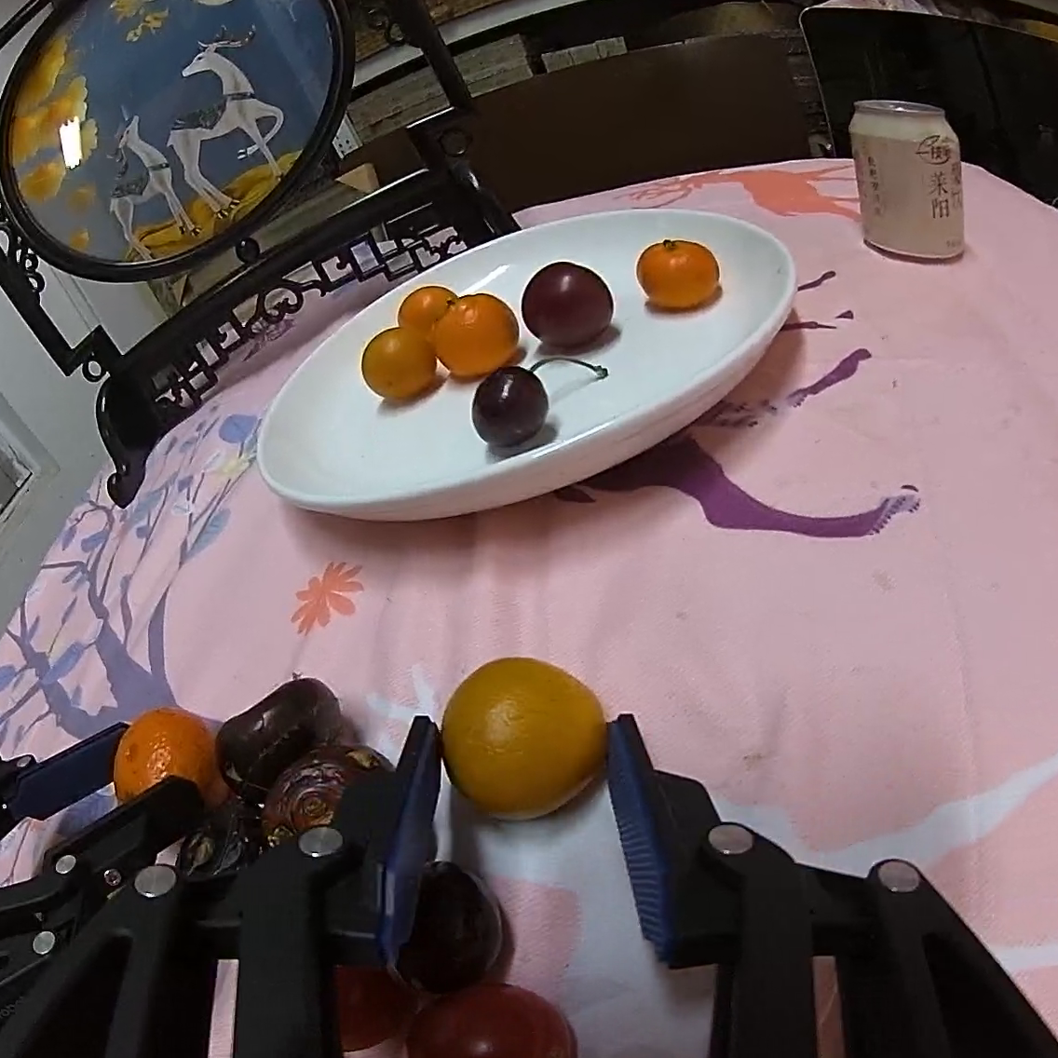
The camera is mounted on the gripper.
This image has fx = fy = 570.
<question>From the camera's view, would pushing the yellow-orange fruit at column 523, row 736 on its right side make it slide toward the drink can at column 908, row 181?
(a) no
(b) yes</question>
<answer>a</answer>
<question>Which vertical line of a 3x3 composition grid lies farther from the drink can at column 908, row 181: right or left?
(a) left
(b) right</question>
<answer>a</answer>
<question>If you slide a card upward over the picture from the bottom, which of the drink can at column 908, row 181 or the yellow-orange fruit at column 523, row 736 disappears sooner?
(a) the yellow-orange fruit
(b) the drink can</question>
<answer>a</answer>
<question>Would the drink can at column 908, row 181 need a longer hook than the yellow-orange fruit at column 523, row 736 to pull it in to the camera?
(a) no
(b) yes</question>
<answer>b</answer>
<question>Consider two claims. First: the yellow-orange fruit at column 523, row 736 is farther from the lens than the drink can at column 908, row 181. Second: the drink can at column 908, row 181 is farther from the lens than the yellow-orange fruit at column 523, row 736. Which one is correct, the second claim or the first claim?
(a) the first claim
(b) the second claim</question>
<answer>b</answer>
